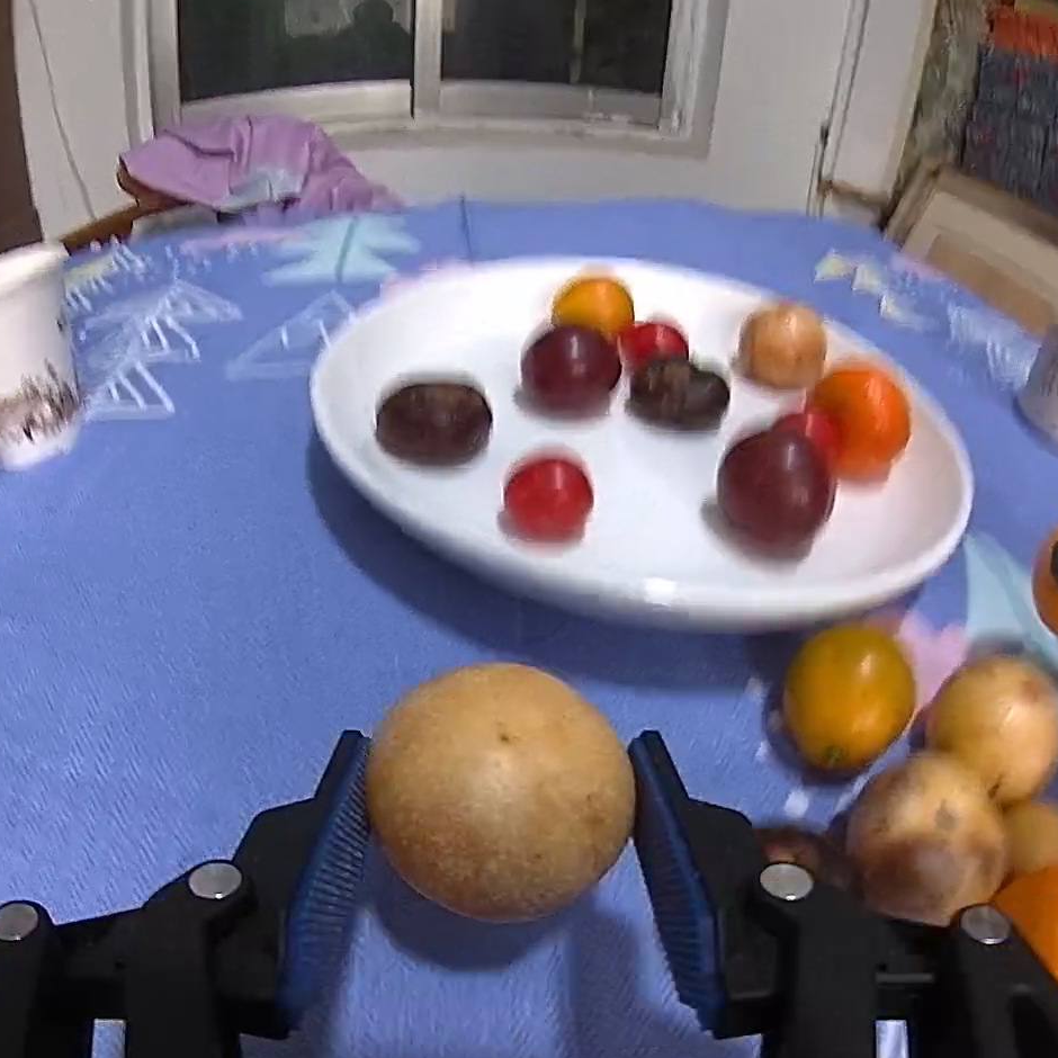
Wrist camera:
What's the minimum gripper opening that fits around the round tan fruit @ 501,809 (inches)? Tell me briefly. Width-wise, the round tan fruit @ 501,809 comes in at 1.7 inches.
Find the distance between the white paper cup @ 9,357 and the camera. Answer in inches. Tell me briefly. The white paper cup @ 9,357 is at a depth of 8.7 inches.
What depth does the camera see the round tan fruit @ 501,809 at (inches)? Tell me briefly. In camera coordinates, the round tan fruit @ 501,809 has a depth of 3.8 inches.
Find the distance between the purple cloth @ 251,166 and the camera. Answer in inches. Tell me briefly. Looking through the camera, the purple cloth @ 251,166 is about 34.3 inches away.
